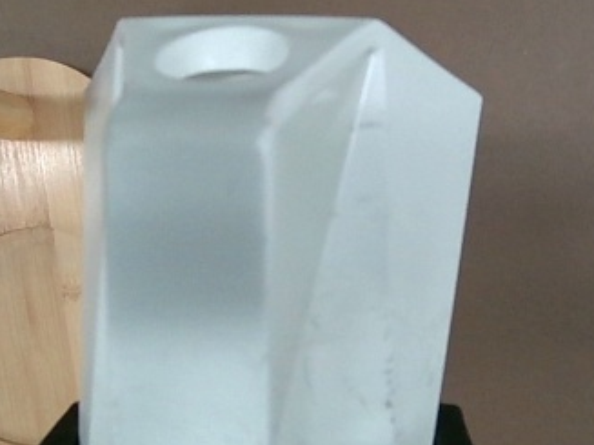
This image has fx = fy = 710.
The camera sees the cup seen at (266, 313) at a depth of 104 mm.
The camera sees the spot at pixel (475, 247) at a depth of 402 mm.
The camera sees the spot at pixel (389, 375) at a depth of 138 mm.
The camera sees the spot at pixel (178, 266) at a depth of 101 mm.
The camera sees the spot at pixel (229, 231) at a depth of 100 mm.
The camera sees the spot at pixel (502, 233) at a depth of 403 mm.
